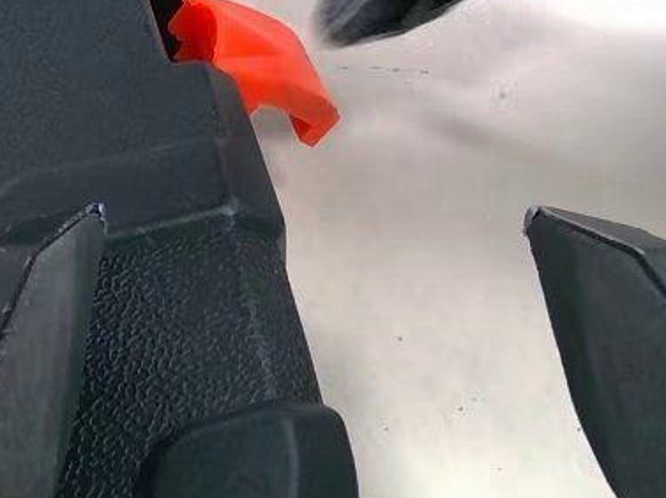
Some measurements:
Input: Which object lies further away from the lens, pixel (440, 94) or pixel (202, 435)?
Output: Pixel (440, 94).
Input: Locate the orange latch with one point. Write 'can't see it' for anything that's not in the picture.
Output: (255, 69)
